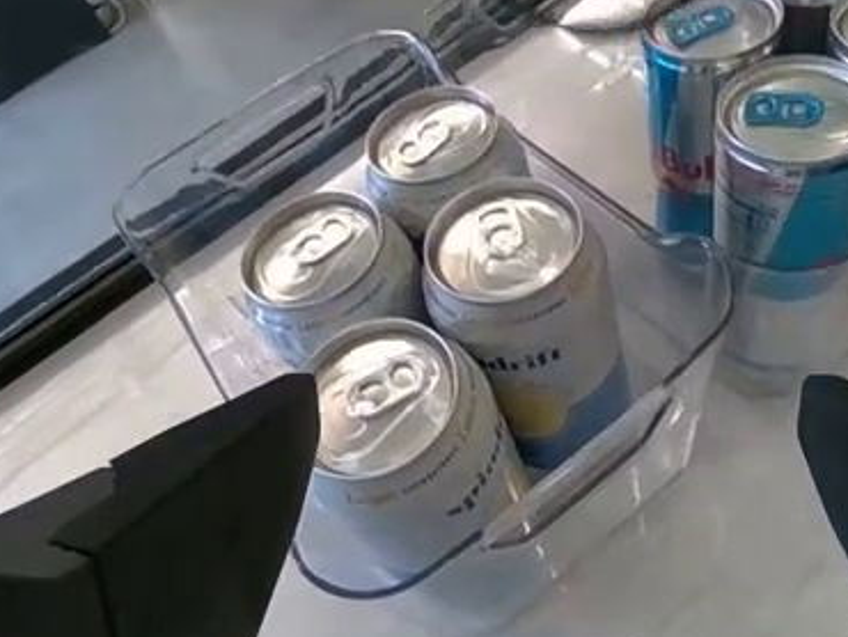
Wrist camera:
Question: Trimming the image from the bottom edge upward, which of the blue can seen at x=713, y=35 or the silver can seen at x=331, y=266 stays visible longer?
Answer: The blue can

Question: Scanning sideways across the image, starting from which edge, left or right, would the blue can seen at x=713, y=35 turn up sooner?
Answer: Right

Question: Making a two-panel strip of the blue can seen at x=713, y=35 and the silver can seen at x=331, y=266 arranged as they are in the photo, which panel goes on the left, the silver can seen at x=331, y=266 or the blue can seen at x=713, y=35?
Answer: The silver can

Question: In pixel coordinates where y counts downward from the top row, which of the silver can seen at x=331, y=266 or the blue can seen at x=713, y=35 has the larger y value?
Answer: The silver can

